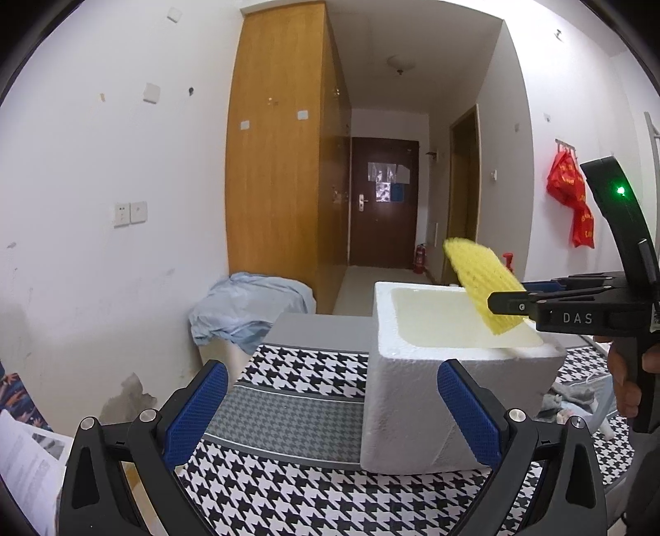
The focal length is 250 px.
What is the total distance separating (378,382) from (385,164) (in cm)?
394.9

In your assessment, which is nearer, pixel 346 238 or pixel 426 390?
pixel 426 390

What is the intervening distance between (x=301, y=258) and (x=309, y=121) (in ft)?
2.688

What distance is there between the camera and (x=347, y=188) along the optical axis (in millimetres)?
3526

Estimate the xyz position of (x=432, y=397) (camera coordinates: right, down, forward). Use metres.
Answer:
(0.075, 0.083, 0.168)

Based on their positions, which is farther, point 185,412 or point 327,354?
point 327,354

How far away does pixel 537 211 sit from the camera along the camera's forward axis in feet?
3.553

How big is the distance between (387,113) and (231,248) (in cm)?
337.1

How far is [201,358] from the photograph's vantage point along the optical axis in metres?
1.268

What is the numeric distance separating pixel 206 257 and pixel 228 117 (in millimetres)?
905

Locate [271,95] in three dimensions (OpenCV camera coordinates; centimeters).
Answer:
(-36.7, -115.0, 118.1)

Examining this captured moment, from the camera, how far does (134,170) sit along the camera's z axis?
0.688 m

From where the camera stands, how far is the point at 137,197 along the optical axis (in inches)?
29.25

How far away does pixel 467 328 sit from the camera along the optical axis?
1.014ft

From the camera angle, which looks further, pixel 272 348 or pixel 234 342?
pixel 234 342

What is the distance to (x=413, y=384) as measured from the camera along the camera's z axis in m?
0.167

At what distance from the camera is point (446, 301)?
305 millimetres
